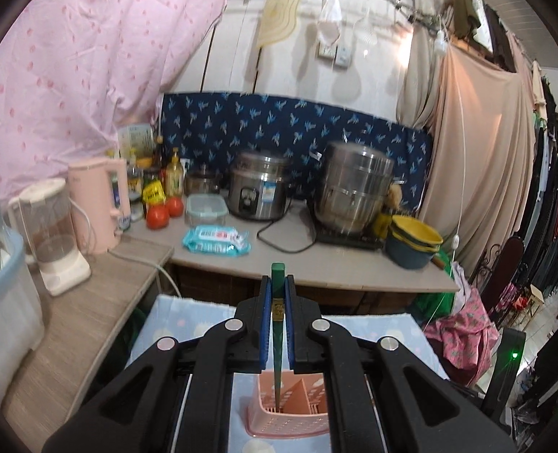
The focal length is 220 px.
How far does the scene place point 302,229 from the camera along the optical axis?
896 mm

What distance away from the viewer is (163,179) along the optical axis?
2.828 feet

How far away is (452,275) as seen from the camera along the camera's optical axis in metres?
0.829

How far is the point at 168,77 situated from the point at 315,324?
1.181 metres

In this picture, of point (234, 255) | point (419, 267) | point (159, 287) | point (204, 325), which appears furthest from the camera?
point (419, 267)

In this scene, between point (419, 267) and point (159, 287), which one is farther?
point (419, 267)

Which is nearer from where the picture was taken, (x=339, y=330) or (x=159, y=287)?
(x=339, y=330)

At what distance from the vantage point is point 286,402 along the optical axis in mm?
258

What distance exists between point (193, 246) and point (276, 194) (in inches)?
14.91

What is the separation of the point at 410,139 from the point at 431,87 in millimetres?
351

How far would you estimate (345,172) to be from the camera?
0.728 m

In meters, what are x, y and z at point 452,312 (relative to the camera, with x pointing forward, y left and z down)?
(0.757, -0.825, 0.411)

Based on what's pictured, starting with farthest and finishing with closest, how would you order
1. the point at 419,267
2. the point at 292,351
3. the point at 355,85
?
the point at 355,85, the point at 419,267, the point at 292,351

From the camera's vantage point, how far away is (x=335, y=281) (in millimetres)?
616

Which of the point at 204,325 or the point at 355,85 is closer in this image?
the point at 204,325

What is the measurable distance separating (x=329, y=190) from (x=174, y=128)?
843 mm

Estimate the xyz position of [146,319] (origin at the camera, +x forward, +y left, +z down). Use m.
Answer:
(0.388, 0.286, 0.202)

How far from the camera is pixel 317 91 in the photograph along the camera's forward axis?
0.992 meters

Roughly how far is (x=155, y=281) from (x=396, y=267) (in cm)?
80.6

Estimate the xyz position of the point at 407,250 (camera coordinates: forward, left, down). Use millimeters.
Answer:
(710, -466, 88)

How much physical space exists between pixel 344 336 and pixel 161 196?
0.904 metres

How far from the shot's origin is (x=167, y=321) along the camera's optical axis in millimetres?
393

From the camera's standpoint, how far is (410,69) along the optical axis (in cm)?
83.8
